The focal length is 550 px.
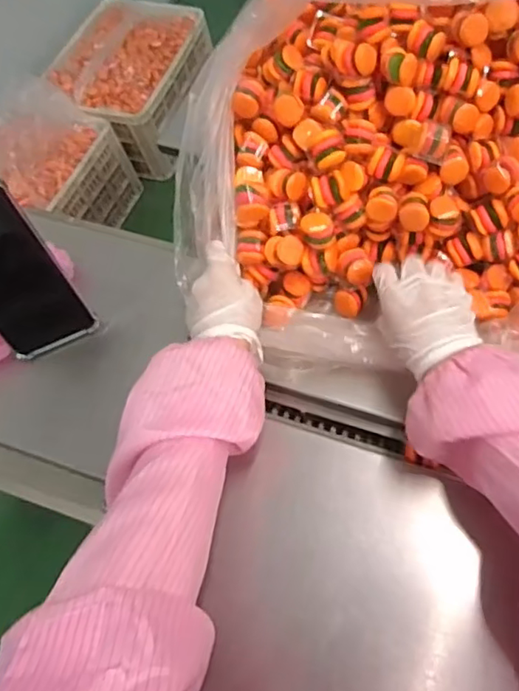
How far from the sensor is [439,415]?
388 mm

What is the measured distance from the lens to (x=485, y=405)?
37.0 cm

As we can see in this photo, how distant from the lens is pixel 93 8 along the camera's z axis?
1737 millimetres

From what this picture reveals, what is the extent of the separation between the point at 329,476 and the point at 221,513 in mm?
98

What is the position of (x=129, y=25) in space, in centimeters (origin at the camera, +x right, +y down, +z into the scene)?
(-36.5, -96.3, 162.5)

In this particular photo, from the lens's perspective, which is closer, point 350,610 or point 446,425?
point 446,425

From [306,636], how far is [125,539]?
185 millimetres

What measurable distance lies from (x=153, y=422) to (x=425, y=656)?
27.5 cm

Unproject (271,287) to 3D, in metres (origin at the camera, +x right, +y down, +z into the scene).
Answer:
(0.020, -0.065, 0.578)

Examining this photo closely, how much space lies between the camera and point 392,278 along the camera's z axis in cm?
48.3

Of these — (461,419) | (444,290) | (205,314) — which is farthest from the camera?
(205,314)

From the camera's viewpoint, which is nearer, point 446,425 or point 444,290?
point 446,425

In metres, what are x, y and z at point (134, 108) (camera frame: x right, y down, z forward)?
(-0.314, -0.649, 1.491)

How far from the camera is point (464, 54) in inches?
19.02

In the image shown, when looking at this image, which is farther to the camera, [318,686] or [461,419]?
[318,686]

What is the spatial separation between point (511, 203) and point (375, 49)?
19.8 cm

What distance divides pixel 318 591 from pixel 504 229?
1.201ft

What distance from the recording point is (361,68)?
1.582 ft

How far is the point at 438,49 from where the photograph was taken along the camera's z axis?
1.571 ft

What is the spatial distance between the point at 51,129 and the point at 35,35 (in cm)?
52.2

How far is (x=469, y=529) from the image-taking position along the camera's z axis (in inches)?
18.40

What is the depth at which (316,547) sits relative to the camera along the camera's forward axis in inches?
19.38

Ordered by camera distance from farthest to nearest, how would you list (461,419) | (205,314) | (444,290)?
(205,314)
(444,290)
(461,419)
